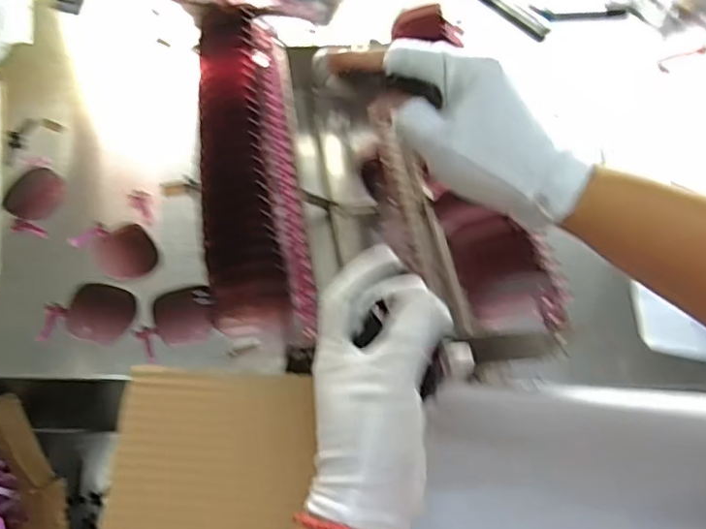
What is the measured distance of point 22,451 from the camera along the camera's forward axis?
0.388m

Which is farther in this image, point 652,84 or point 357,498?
point 652,84

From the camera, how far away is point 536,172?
12.07 inches

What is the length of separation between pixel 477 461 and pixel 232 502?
0.188 meters

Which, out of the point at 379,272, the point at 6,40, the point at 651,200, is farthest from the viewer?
the point at 6,40

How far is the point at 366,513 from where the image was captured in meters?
0.273

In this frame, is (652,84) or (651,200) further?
(652,84)

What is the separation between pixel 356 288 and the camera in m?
0.333

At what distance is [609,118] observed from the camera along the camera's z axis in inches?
34.23

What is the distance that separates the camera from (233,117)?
430mm

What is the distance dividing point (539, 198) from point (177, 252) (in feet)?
0.940

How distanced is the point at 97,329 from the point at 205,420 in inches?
8.40

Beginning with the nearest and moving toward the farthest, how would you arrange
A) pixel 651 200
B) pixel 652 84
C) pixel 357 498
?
pixel 357 498, pixel 651 200, pixel 652 84

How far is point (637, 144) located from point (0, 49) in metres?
0.803

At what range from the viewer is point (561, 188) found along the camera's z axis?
1.003ft

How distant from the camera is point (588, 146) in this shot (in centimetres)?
89.4

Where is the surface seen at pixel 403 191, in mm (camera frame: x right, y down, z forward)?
(37, -58, 464)

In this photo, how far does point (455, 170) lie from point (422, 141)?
0.023 meters

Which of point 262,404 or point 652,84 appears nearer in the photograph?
point 262,404

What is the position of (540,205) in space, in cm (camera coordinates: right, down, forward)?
(9.3, -3.0, 30.9)

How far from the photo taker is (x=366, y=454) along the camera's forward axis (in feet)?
0.908

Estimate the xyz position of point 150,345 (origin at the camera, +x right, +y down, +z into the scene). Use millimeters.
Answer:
(-156, 62, 419)

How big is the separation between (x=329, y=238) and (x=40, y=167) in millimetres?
271
